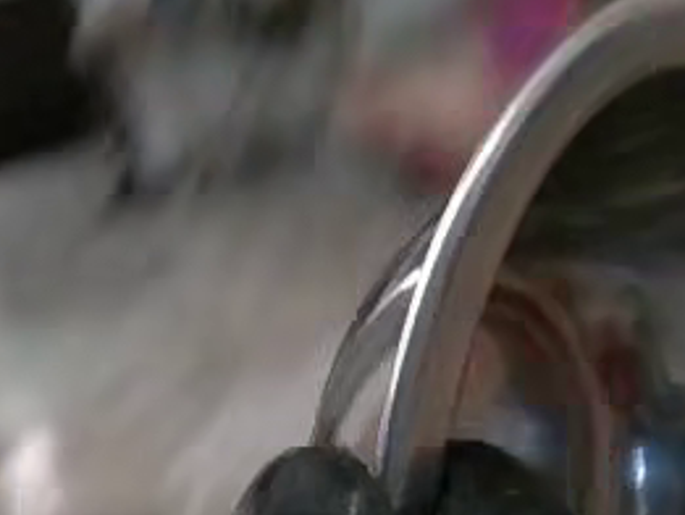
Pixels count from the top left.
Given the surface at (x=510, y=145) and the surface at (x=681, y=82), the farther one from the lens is the surface at (x=681, y=82).
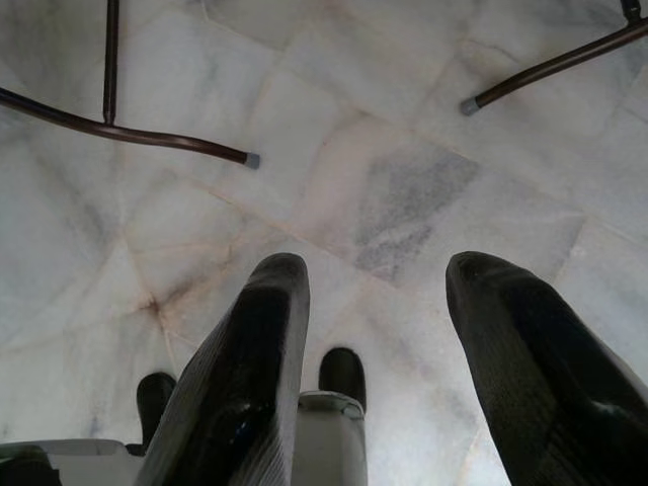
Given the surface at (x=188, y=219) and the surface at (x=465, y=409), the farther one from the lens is the surface at (x=188, y=219).
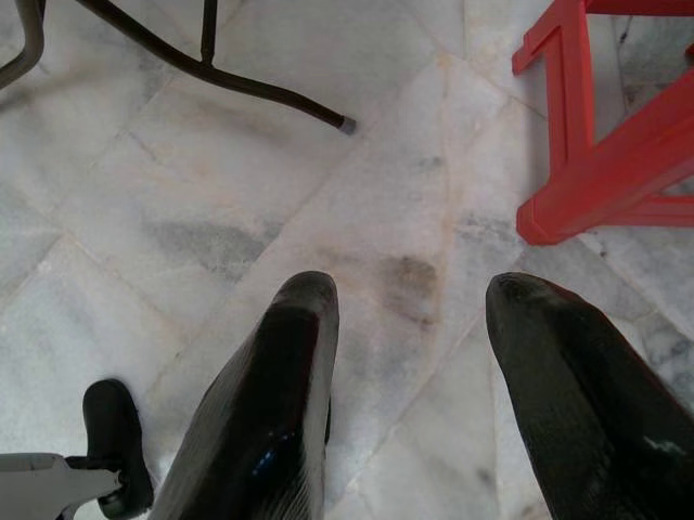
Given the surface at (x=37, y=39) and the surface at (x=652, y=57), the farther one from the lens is the surface at (x=652, y=57).
